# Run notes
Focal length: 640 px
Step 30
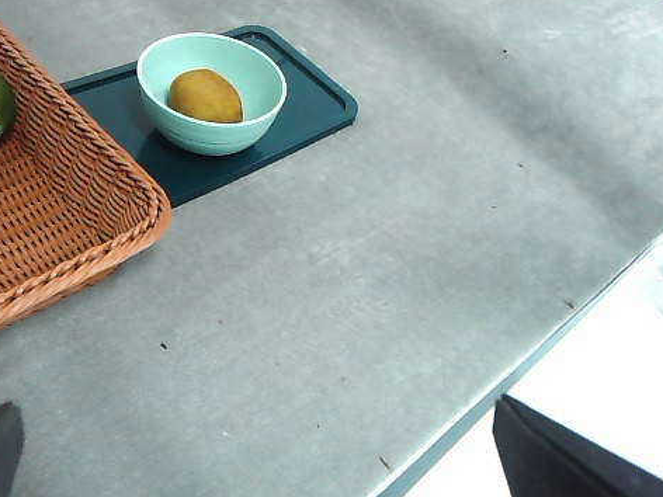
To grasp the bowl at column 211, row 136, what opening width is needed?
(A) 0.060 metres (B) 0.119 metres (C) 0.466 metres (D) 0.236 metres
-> B
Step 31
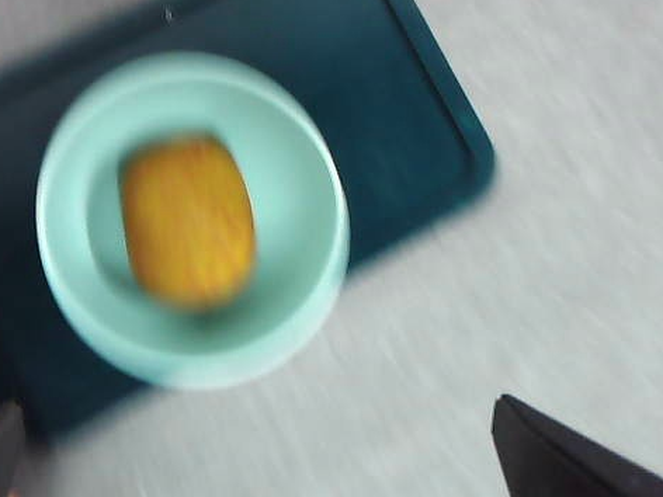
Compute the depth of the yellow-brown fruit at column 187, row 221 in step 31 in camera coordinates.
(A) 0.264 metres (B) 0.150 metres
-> A
